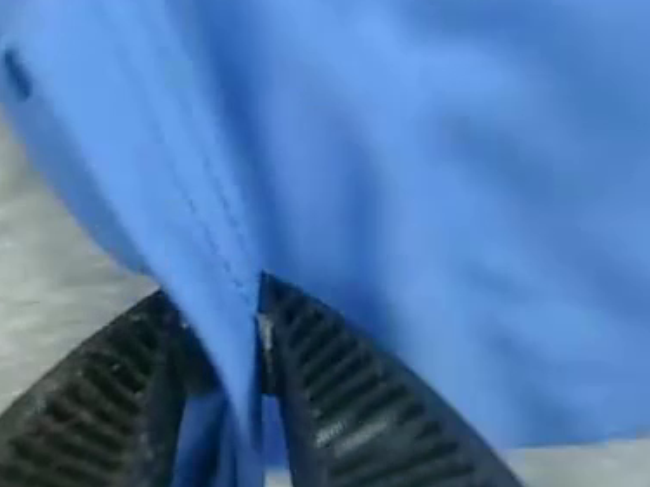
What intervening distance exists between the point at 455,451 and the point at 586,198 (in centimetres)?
7.1

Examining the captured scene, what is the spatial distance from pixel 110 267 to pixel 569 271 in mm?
86

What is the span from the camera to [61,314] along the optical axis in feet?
0.460

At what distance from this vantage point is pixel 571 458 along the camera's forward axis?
177mm

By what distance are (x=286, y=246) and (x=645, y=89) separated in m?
0.069

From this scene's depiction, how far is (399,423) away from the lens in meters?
0.098

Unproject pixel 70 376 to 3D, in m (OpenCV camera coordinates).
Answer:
(-0.033, 0.018, 0.103)

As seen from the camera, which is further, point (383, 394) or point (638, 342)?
point (638, 342)

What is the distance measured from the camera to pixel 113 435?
95 mm

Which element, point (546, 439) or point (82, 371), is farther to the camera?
point (546, 439)

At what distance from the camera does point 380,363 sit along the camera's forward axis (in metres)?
0.108

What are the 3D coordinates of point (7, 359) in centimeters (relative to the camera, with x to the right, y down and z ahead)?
(-5.8, 2.1, 14.1)

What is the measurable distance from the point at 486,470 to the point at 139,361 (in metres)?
0.049

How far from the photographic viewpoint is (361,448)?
0.094m

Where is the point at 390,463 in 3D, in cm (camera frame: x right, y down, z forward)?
(0.8, 2.5, 9.2)

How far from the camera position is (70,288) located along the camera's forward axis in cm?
13.8

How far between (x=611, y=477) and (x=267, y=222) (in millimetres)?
104

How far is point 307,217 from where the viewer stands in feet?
0.442

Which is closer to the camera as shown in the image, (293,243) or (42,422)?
(42,422)

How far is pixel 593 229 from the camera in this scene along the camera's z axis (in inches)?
5.91
